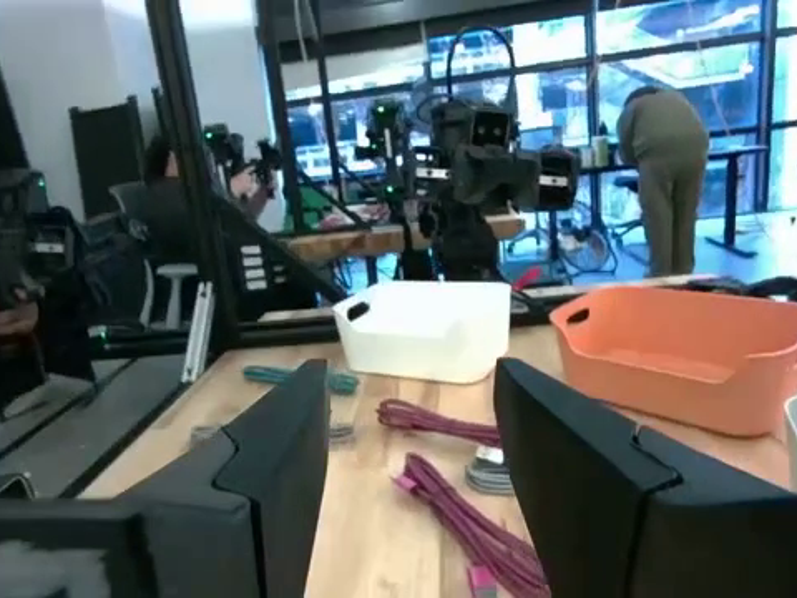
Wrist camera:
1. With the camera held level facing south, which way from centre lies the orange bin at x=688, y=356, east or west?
west
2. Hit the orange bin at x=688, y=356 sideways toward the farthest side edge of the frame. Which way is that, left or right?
left
